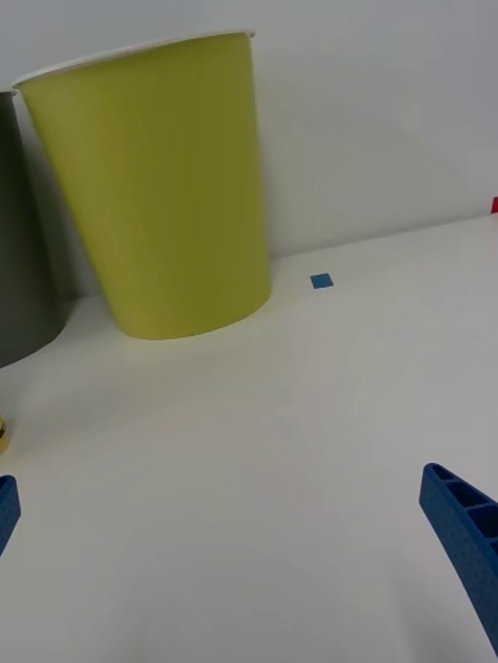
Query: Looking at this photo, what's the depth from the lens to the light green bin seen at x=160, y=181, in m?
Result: 0.412 m.
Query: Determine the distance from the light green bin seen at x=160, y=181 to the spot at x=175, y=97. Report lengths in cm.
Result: 6.1 cm.
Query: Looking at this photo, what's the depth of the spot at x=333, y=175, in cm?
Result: 61.2 cm.
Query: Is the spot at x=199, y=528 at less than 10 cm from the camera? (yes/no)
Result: No.
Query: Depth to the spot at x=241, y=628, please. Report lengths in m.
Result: 0.212 m.
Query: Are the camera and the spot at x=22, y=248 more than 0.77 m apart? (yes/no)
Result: No.
